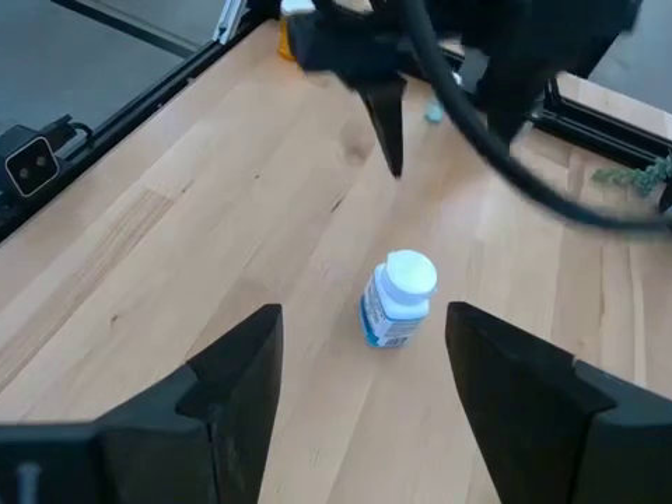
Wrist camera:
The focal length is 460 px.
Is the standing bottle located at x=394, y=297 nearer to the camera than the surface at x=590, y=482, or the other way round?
The surface at x=590, y=482
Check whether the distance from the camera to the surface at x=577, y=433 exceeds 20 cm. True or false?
False
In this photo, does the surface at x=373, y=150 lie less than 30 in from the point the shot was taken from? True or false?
True
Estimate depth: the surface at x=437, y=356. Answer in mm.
396 mm
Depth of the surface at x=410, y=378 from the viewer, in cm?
37.8 cm
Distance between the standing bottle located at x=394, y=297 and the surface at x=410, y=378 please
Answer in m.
0.082 m
